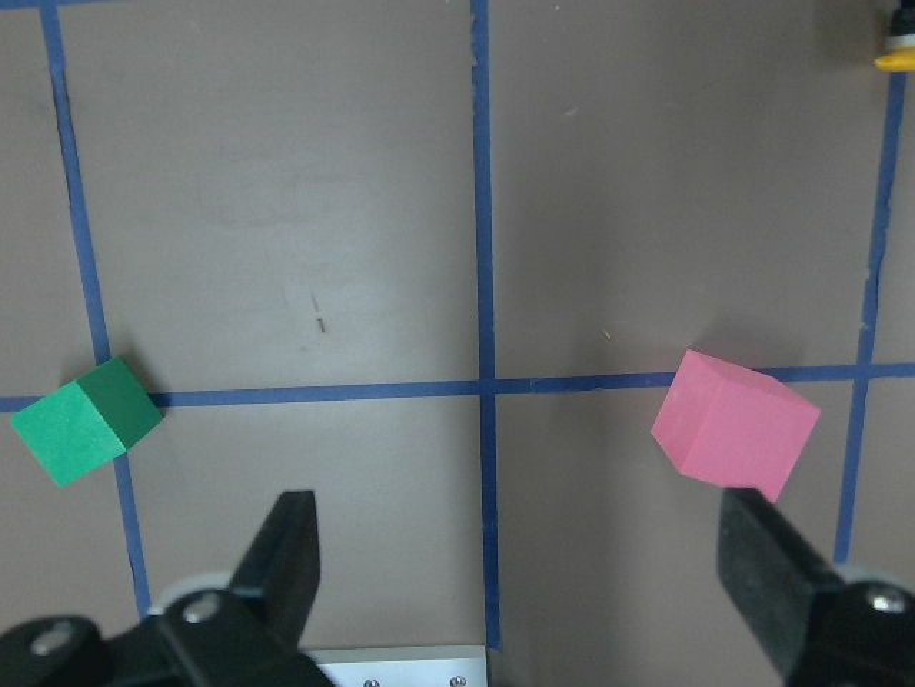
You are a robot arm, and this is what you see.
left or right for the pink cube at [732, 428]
right
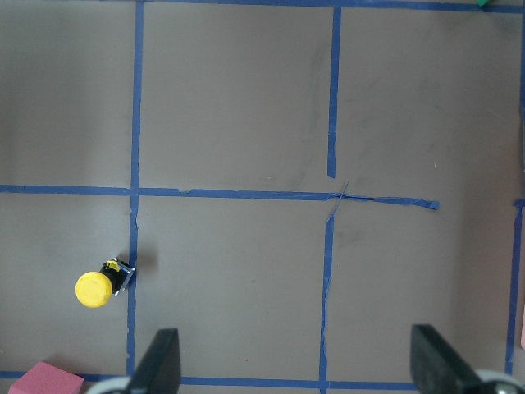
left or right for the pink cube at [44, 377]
left
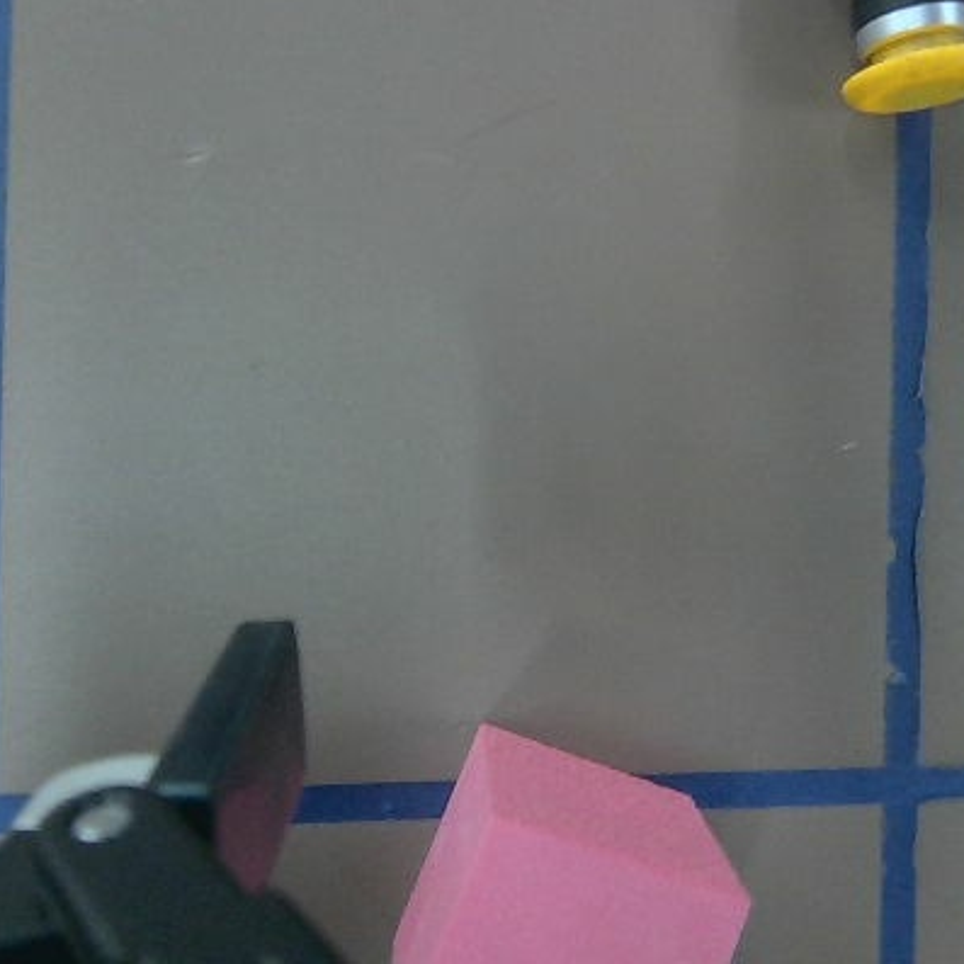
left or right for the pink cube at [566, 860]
left
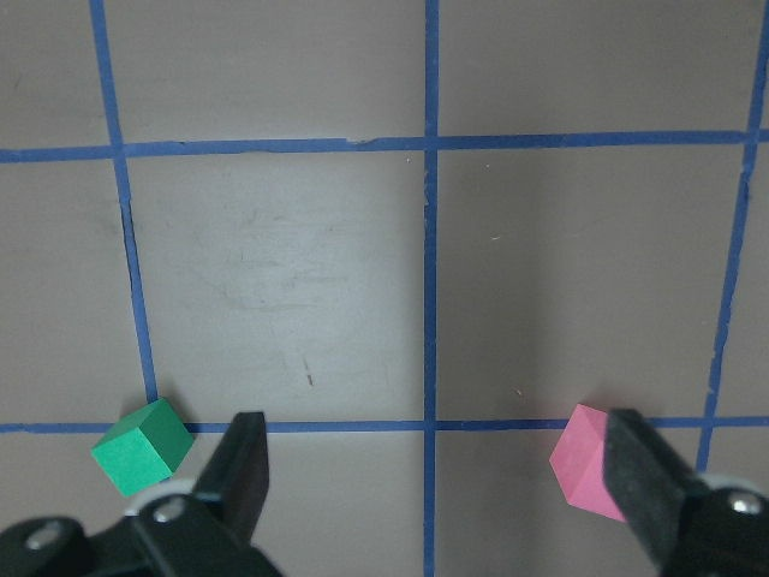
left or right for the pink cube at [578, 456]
right
